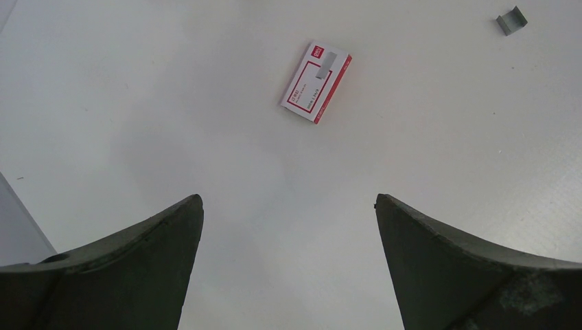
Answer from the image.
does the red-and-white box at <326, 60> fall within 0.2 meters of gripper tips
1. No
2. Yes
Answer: 2
